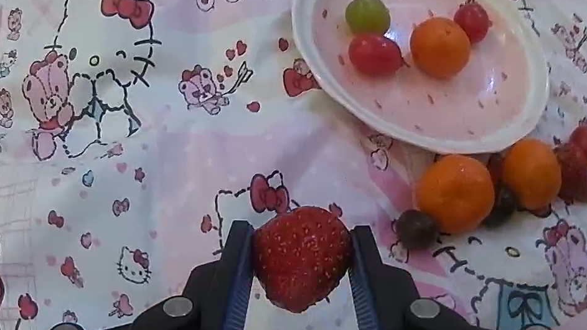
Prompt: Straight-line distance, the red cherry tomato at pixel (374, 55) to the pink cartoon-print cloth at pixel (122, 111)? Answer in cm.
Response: Looks like 16.5 cm.

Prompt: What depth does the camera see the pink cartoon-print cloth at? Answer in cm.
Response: 22.2 cm or so.

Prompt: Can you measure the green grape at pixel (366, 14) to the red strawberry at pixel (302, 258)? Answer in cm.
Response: Straight line: 20.3 cm.

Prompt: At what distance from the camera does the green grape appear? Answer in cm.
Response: Estimated at 25.8 cm.

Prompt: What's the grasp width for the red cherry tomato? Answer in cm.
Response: It's about 3.7 cm across.

